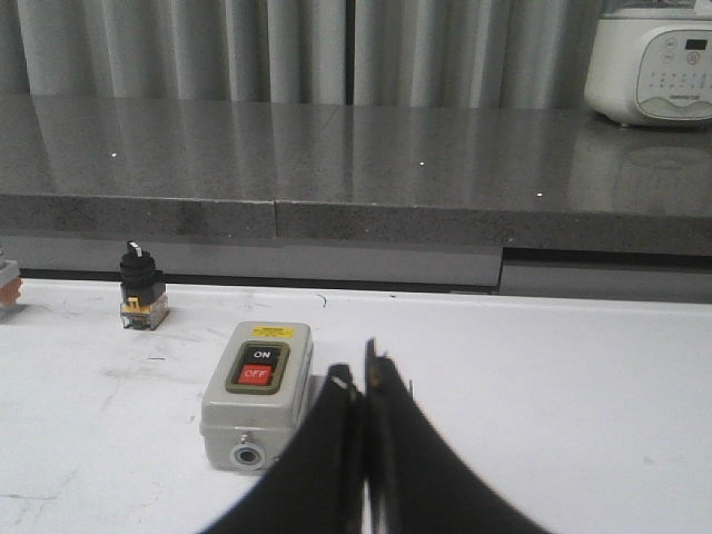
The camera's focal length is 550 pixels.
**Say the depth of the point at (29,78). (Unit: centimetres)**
115.4 cm.

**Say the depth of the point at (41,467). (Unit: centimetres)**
33.9 cm.

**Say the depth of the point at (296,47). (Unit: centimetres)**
108.3 cm.

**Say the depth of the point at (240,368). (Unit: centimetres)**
34.7 cm.

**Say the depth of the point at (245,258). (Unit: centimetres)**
56.1 cm.

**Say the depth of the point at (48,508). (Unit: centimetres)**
31.1 cm.

